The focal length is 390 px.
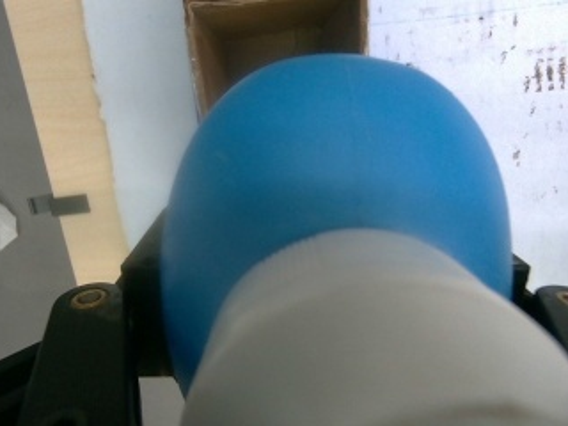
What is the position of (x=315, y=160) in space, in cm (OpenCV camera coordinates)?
(0.6, -1.1, 8.0)

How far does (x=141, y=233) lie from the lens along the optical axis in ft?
1.386

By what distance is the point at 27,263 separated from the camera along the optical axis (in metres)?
1.117

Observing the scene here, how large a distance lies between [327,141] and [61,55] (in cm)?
40.4

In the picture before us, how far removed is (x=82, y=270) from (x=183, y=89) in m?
0.246

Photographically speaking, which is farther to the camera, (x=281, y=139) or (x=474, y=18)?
(x=474, y=18)

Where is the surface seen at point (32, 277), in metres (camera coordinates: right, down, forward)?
(-0.763, 0.197, 1.129)

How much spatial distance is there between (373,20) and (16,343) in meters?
1.393

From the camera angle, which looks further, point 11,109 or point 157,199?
point 11,109

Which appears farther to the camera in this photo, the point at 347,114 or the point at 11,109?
the point at 11,109

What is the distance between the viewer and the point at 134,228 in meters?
0.422

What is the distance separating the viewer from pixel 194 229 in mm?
85

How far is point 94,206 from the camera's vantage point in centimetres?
42.3

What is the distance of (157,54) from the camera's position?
1.221ft

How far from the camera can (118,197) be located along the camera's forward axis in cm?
41.5

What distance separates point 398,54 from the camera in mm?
370

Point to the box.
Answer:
(276, 34)
